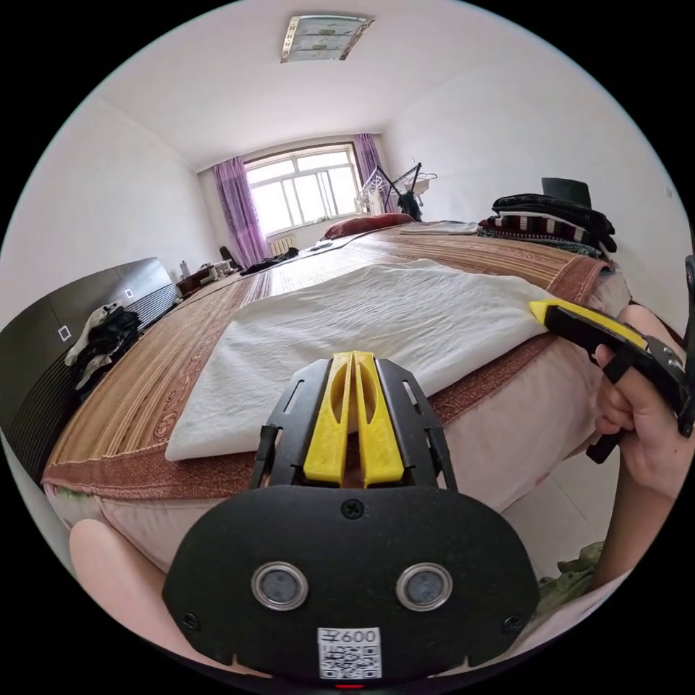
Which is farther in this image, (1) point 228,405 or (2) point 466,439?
(1) point 228,405

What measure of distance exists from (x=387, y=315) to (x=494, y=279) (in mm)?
219

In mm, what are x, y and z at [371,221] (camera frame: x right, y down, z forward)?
(191, -1306, 1760)

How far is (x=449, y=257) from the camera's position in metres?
0.505

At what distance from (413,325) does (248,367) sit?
23.5 cm

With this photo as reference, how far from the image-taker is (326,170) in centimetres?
399.9

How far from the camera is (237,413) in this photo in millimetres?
196

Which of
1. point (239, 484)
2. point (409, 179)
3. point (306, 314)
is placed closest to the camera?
point (239, 484)

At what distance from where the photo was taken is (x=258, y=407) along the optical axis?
0.663 feet

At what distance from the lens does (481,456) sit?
0.445 feet

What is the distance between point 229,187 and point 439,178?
4696mm

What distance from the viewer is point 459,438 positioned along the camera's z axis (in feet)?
0.497

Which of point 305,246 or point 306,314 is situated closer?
point 306,314

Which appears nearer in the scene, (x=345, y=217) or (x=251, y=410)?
(x=251, y=410)

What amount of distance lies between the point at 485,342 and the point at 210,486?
31.7 centimetres

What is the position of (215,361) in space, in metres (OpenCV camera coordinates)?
(-0.224, 0.013, 0.289)

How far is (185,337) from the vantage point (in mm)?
556

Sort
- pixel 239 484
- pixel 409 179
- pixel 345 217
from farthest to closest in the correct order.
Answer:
pixel 345 217
pixel 409 179
pixel 239 484

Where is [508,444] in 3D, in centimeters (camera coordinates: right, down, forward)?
(13.4, 7.8, 13.4)

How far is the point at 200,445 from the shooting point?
6.29 inches

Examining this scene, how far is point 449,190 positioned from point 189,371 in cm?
485.4

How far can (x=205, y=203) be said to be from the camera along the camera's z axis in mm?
3291

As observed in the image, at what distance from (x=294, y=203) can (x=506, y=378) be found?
19.307 ft
